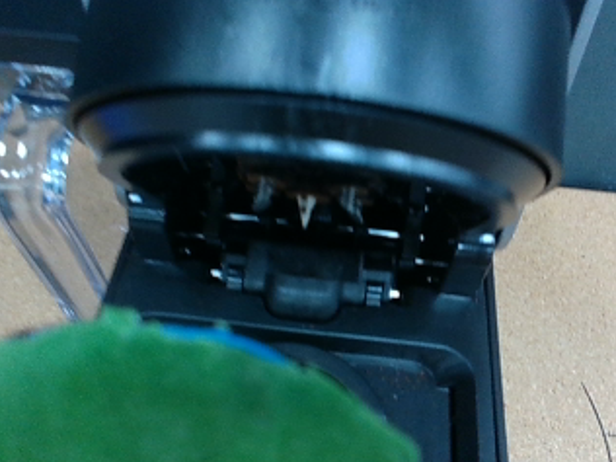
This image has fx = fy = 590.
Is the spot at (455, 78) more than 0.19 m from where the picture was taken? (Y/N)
N

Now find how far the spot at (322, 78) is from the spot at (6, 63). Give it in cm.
Approximately 16.5 cm

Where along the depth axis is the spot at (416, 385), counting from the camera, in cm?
Approximately 17.9 cm

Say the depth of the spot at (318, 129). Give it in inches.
Approximately 3.6 in

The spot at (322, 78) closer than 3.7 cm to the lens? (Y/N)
N

